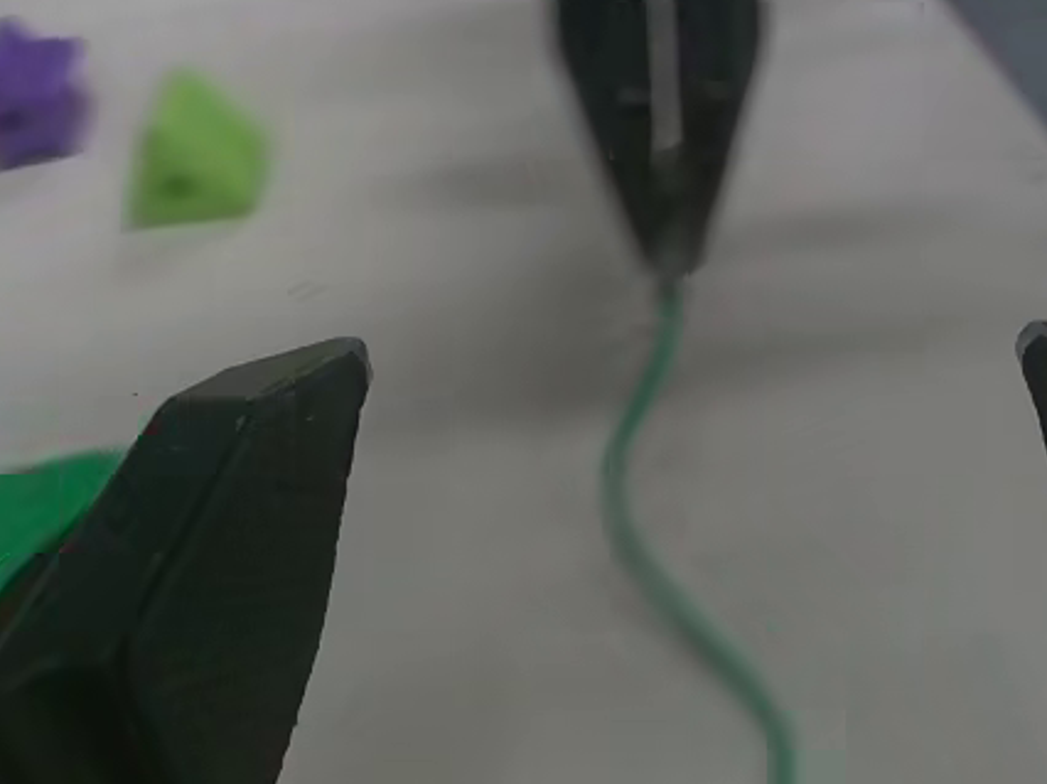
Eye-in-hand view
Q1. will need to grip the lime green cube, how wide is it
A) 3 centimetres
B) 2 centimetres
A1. A

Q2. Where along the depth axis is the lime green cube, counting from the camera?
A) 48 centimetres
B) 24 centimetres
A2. B

